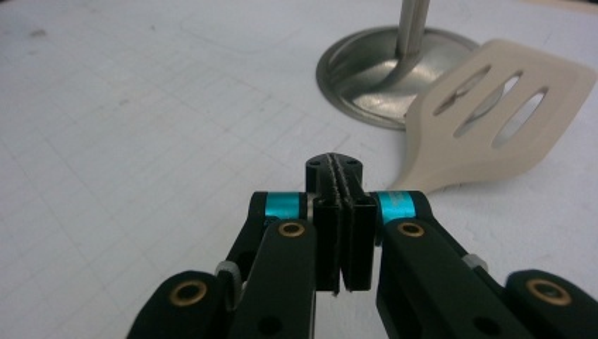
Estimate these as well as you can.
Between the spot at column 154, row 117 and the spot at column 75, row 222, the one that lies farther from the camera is the spot at column 154, row 117.
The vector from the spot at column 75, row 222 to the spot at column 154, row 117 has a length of 0.098 meters.
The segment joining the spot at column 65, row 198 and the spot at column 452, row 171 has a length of 0.244 meters.
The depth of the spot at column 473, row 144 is 0.169 meters.
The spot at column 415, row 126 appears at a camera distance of 0.190 meters.
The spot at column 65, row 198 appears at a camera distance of 0.203 meters.
